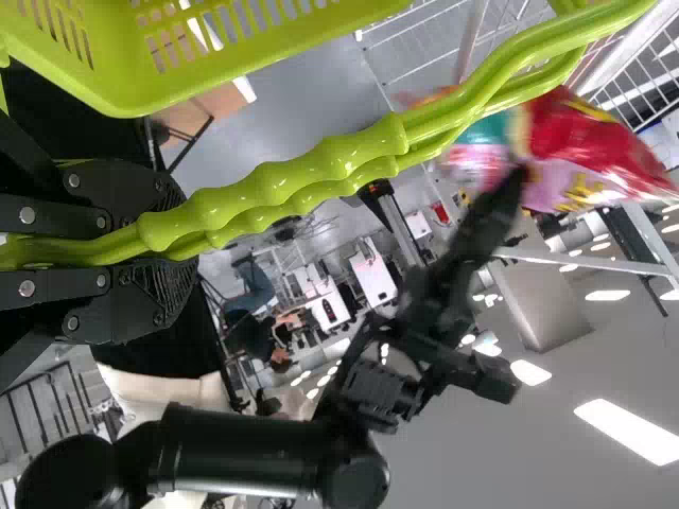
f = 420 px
* **the paired handles near [286, 185] z-depth (centimeters):** 14.2
* **pixel [253, 38]-pixel [313, 163] closer to camera:** pixel [313, 163]
* **distance camera to pixel [334, 164] (centimeters):** 14.2
